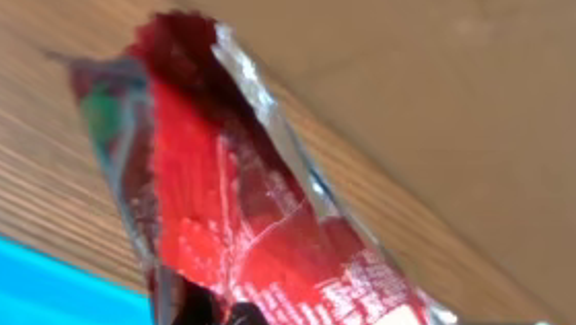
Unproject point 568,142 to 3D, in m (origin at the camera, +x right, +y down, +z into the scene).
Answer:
(0.182, -0.014, 0.456)

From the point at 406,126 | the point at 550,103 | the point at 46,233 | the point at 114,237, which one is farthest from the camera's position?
the point at 406,126

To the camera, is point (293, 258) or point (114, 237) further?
point (114, 237)

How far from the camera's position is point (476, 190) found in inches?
20.77

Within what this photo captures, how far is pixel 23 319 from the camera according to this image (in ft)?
0.826

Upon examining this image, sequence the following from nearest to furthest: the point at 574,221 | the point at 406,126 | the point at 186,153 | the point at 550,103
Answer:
the point at 186,153 < the point at 550,103 < the point at 406,126 < the point at 574,221

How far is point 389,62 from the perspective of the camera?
39.8cm

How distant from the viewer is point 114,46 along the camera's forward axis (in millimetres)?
321

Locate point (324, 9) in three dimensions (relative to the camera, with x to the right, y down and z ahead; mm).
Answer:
(19, -84, 363)

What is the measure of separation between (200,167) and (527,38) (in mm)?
299

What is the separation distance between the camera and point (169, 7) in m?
0.362

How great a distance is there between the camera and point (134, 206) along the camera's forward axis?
105 millimetres

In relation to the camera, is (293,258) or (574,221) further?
(574,221)

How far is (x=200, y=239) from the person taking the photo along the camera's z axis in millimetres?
106

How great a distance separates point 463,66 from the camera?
39.4 cm

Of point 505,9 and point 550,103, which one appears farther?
point 550,103

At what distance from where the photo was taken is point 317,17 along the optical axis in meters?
0.369

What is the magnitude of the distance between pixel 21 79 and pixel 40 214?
58 millimetres

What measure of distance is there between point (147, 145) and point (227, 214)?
0.058 feet

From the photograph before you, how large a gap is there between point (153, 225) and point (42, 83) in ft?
0.666

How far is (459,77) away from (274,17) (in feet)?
0.383

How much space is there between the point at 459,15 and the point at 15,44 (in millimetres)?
223

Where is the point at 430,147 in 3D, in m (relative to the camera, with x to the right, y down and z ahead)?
(0.098, -0.012, 0.479)
